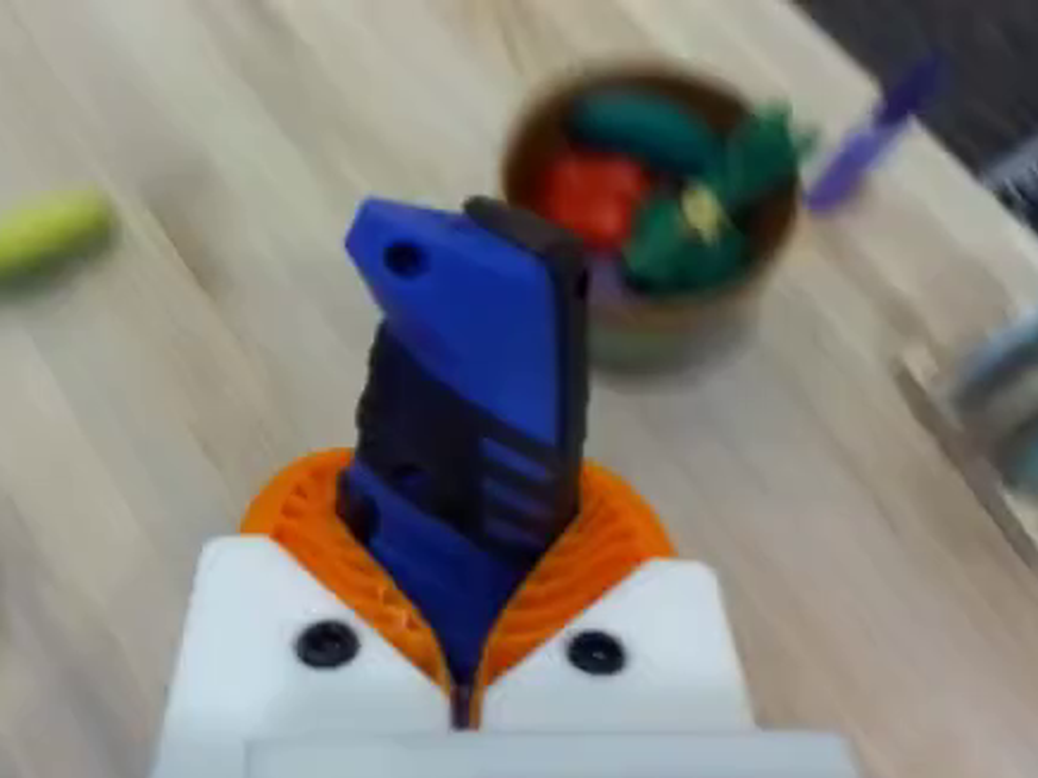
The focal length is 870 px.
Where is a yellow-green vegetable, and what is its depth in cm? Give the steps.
Pixel: (53, 229)
Opposite edges: (17, 210), (41, 271)
Size in pixels = √((41 − 17)² + (271 − 210)²) = 66 px
Actual size ≈ 3.6 cm
Depth = focal length × actual size / size in pixels = 870 × 3.6 / 66 = 47.5 cm
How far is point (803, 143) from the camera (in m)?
0.396
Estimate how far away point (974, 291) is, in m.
0.491
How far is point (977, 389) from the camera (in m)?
0.407
